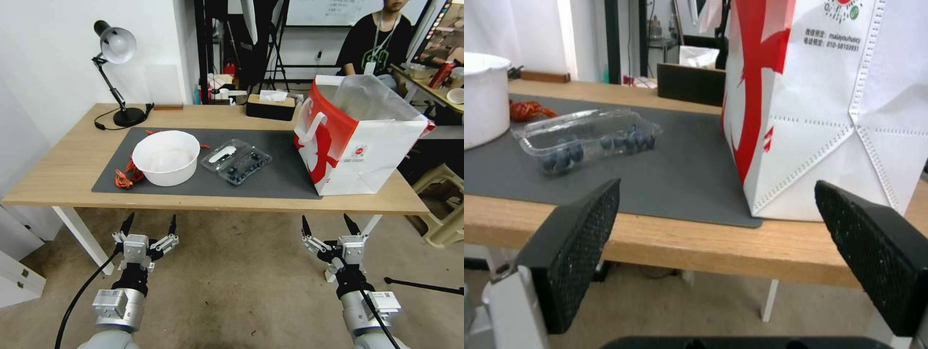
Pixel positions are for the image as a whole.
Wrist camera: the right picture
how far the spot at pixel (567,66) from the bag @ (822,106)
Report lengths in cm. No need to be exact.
85 centimeters
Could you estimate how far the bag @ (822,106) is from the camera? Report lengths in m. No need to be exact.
0.24 meters
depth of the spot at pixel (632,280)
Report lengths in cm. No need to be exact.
114 centimeters
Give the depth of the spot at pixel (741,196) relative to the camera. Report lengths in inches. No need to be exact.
13 inches
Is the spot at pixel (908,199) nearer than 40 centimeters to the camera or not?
yes
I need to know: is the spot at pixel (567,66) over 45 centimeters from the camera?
yes
